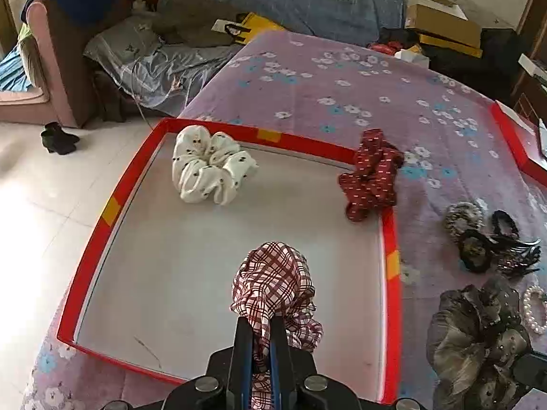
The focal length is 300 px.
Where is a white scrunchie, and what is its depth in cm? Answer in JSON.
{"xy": [209, 163], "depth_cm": 28.6}
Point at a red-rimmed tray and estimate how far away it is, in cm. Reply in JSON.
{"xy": [150, 291], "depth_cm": 23.3}
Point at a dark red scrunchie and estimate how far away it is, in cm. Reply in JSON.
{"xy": [368, 187], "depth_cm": 27.8}
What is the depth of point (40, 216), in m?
1.19
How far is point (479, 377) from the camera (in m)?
0.13
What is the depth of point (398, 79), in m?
0.50
